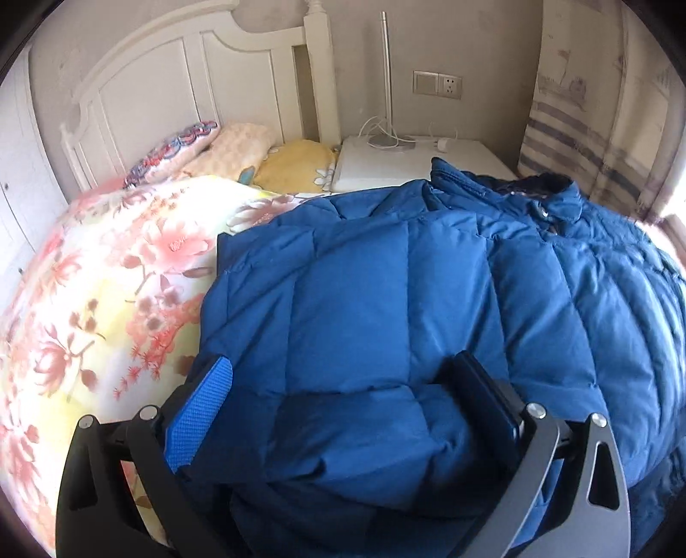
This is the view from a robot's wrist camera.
the white nightstand camera depth - 63 centimeters
the spot at (301, 166) depth from viewpoint - 68 centimeters
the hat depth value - can't see any hat
depth reading for the white headboard at (172, 86) - 63 centimeters
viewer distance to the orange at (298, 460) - can't see any orange
